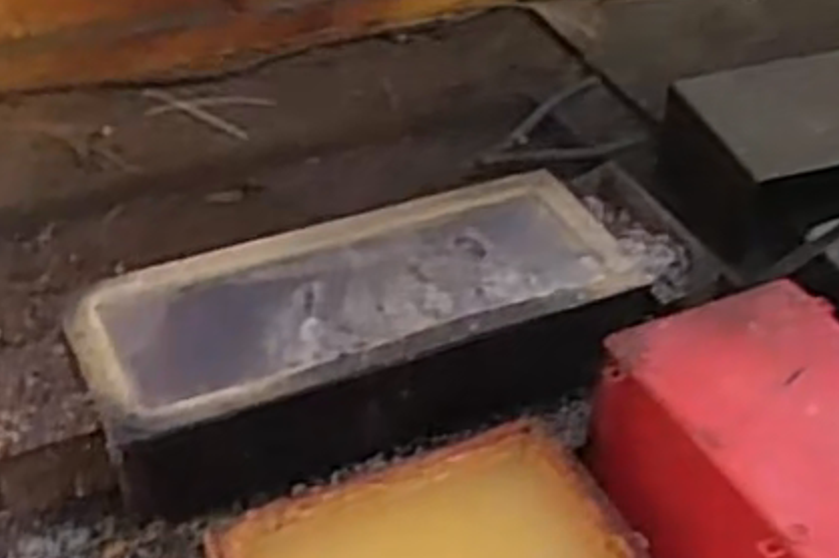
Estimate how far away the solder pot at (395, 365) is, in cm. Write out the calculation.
Endpoints: (99, 417), (625, 250)
True size: about 35.2 cm
Apparent size = sqrt((625 - 99)^2 + (417 - 250)^2) = 552 px
Focal length: about 1230 px
Distance = focal length * true size / apparent size = 1230 * 35.2 / 552 = 78.4 cm
